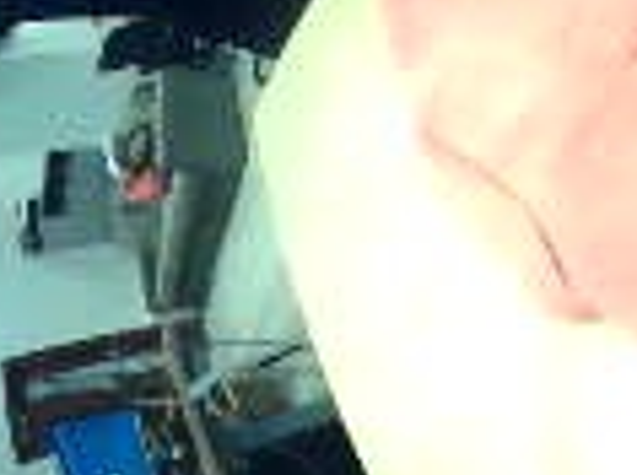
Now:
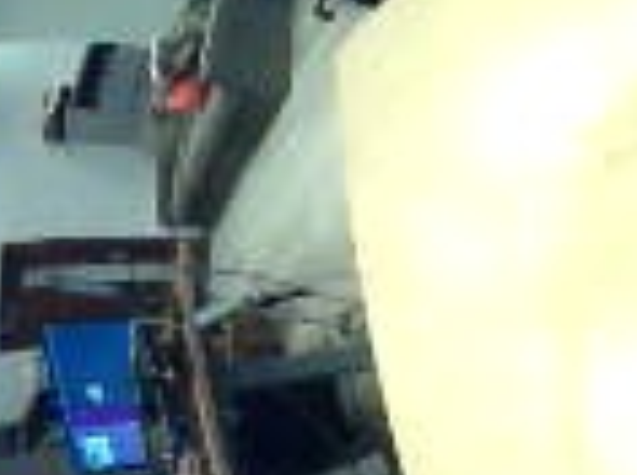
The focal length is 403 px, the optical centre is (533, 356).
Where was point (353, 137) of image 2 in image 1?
[279, 190]
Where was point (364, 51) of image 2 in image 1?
[277, 98]
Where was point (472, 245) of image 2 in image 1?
[384, 262]
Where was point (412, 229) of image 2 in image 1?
[337, 261]
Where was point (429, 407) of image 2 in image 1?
[384, 426]
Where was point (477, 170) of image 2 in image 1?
[375, 191]
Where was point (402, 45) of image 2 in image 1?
[302, 96]
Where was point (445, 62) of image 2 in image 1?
[335, 101]
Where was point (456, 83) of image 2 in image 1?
[346, 118]
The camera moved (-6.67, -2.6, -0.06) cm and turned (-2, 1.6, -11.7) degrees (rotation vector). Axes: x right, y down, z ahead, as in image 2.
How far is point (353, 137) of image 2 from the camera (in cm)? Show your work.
Same point in image 1: (279, 190)
Lens distortion: too large to triangulate
Depth by eye ≈ 41.5 cm
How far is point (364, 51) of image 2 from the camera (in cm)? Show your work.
Same point in image 1: (277, 98)
Lens distortion: too large to triangulate
Depth by eye ≈ 39.6 cm
